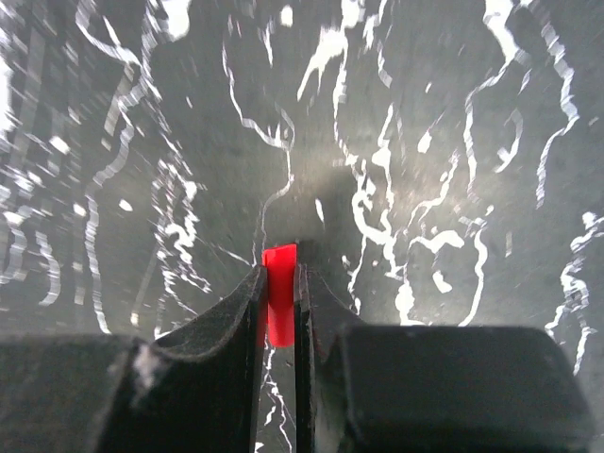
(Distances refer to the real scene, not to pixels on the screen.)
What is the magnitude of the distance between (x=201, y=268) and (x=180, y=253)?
1.4 centimetres

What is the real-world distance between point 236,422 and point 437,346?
47 millimetres

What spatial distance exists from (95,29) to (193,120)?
0.231ft

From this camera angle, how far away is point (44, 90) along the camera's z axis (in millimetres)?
195

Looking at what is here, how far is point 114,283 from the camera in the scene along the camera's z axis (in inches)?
7.81

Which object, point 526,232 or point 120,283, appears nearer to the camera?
point 526,232

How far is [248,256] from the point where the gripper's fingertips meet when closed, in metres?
0.045

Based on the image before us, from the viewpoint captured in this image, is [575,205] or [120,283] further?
[120,283]

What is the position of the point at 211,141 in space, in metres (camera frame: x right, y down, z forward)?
(-0.046, -0.045, 0.187)

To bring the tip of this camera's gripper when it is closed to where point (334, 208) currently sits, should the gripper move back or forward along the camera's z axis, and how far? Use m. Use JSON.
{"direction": "forward", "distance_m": 0.034}

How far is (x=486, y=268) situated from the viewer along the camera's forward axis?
0.178m

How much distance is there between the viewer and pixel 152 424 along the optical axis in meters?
0.031

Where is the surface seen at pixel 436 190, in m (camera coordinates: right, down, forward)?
(0.064, -0.019, 0.178)

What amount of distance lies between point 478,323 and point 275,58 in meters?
0.163

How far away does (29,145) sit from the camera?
0.198 metres

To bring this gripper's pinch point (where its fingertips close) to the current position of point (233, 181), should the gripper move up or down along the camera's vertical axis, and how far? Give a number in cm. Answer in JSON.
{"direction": "up", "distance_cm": 4.1}

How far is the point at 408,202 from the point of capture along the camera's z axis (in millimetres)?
180

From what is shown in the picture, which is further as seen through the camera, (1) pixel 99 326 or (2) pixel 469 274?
(1) pixel 99 326

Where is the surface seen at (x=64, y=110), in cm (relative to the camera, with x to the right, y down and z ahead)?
(-12.6, -6.3, 19.4)

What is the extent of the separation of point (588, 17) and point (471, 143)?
7.4cm

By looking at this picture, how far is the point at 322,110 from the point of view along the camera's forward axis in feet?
0.593

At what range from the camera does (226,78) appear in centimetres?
18.4

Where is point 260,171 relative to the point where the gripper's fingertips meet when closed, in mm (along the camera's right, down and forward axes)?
(-13, -46, 37)

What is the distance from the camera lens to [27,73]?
7.67 inches
